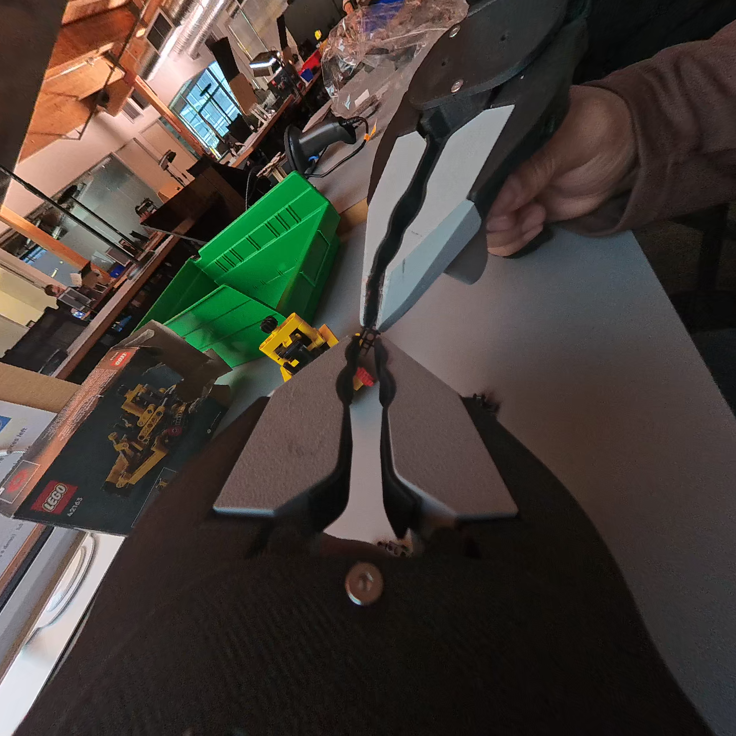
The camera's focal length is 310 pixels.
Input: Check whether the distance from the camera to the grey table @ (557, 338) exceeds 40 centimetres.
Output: No
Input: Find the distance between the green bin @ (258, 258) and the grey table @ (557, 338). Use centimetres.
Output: Around 46.3 centimetres
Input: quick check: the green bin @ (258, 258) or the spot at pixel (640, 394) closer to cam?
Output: The spot at pixel (640, 394)
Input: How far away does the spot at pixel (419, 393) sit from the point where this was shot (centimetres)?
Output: Around 9.7 centimetres
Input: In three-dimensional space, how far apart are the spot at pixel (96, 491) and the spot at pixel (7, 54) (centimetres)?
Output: Around 514.6 centimetres
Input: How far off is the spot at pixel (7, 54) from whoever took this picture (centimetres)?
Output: Around 290.9 centimetres
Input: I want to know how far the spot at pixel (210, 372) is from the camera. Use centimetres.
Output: Around 38.2 centimetres
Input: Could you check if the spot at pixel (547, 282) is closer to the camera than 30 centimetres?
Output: Yes
